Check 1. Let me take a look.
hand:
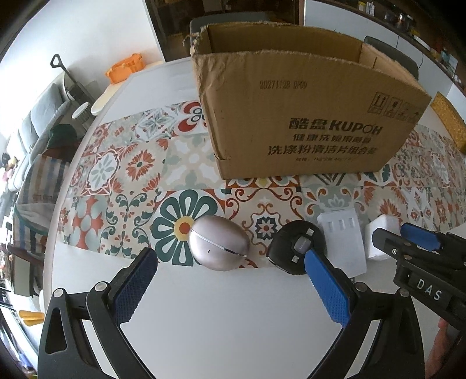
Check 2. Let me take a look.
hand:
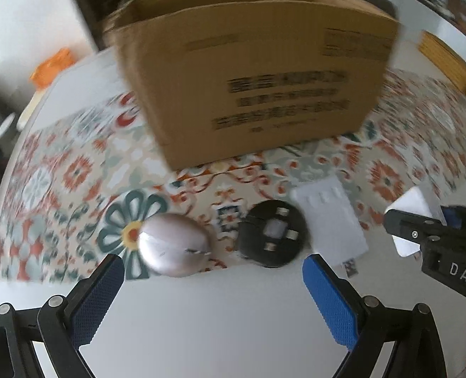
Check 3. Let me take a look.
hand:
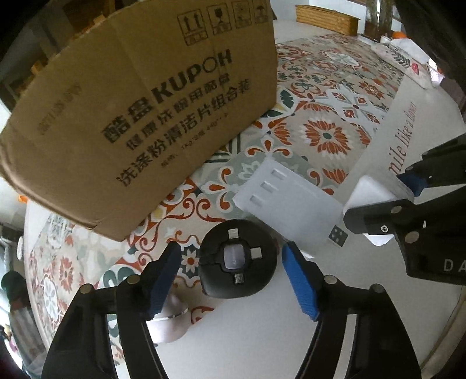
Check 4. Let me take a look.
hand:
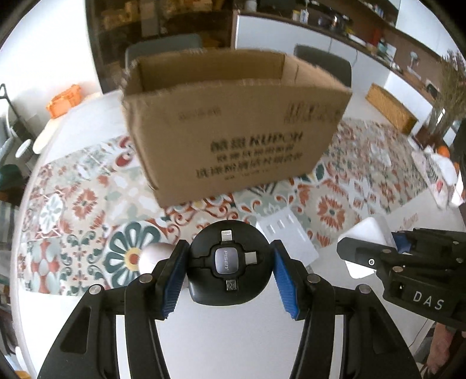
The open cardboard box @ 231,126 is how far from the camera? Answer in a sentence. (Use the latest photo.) It's 15.0cm away.
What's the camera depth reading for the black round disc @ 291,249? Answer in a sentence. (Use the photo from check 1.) I'd estimate 15.2cm.
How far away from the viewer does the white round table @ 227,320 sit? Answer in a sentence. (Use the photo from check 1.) The white round table @ 227,320 sits about 15.2cm away.
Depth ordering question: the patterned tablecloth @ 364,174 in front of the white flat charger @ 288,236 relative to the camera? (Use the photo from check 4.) No
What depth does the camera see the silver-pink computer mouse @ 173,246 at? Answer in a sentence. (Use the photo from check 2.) It's about 15.2cm away.
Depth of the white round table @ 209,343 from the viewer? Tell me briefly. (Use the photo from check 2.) Somewhere near 14.1cm.
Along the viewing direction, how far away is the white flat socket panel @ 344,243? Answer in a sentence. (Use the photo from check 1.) I'd say 15.4cm.
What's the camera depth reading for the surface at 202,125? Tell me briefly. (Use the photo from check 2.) Roughly 16.7cm from the viewpoint.
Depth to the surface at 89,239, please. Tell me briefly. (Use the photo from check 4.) Roughly 18.4cm from the viewpoint.
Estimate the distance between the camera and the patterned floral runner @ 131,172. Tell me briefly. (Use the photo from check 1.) Somewhere near 24.5cm.
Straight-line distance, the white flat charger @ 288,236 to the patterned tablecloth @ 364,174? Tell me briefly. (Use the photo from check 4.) Looks like 24.3cm.
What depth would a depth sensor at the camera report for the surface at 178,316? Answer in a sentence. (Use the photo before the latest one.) I'd say 9.9cm.
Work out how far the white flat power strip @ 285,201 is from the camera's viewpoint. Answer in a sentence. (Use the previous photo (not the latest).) The depth is 12.6cm.
